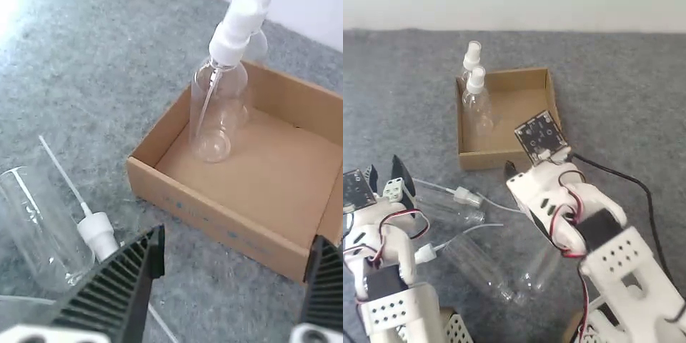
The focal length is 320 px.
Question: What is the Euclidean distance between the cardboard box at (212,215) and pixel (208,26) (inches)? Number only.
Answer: 11.7

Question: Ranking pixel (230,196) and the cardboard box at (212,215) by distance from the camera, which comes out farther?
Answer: pixel (230,196)

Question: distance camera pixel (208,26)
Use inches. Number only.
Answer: 16.9

